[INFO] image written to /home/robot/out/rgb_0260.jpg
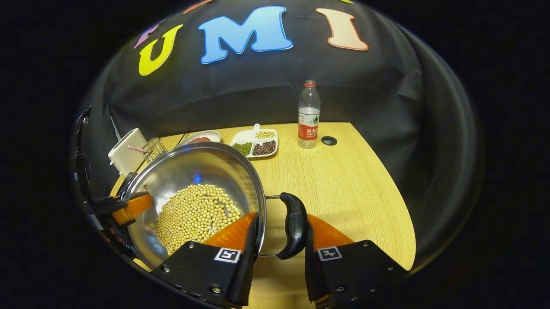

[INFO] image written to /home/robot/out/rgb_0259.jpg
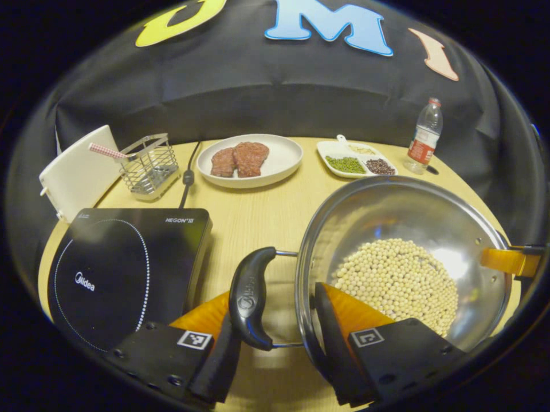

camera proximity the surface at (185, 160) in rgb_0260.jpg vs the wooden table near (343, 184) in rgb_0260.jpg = surface at (185, 160) in rgb_0260.jpg
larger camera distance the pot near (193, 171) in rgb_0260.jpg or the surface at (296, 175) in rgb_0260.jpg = surface at (296, 175) in rgb_0260.jpg
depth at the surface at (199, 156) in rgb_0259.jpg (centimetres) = 36.2
